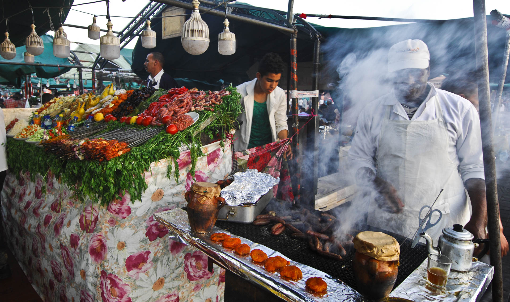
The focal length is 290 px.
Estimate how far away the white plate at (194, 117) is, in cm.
312.9
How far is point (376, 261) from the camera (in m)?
1.291
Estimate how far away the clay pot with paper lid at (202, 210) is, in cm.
194.2
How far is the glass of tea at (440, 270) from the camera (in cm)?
138.9
